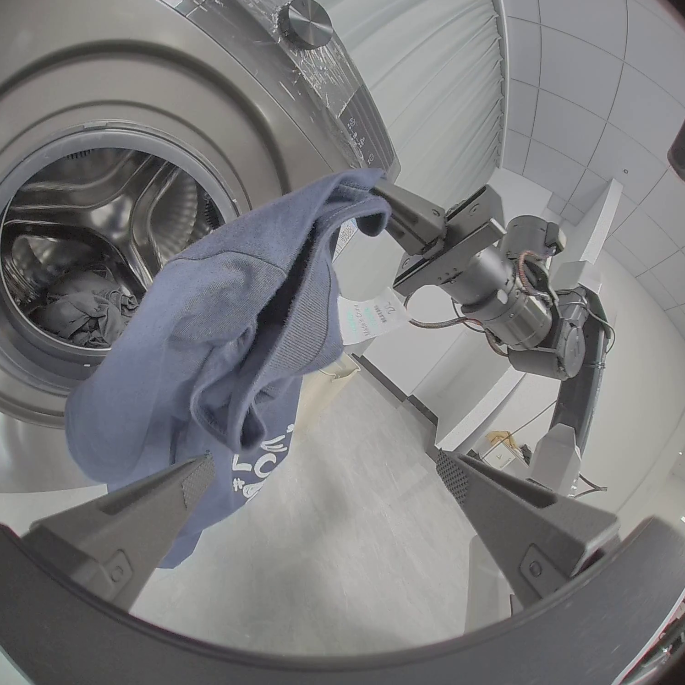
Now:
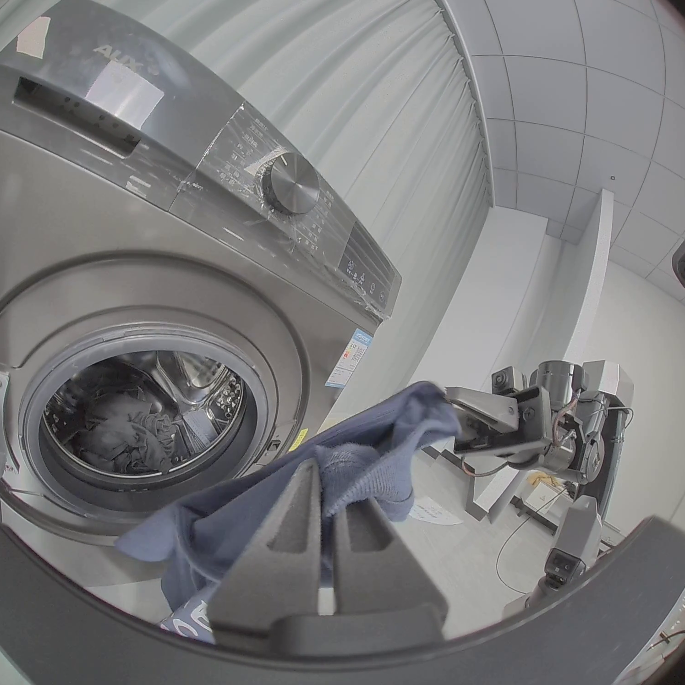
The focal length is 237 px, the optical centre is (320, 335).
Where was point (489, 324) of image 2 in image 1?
hidden
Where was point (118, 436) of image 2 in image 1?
[78, 307]
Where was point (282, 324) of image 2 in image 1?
[271, 161]
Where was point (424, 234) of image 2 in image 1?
[425, 172]
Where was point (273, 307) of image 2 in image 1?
[265, 137]
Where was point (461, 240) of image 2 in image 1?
[461, 191]
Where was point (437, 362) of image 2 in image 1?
[417, 308]
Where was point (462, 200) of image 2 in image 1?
[470, 149]
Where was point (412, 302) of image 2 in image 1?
hidden
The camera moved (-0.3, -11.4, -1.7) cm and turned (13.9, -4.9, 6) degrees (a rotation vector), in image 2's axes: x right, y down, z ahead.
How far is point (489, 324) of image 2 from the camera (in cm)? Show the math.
Same point in image 1: hidden, so can't triangulate
Estimated depth ≈ 216.3 cm
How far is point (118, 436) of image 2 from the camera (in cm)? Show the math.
Same point in image 1: (78, 307)
Lens distortion: too large to triangulate
Estimated depth ≈ 32.1 cm
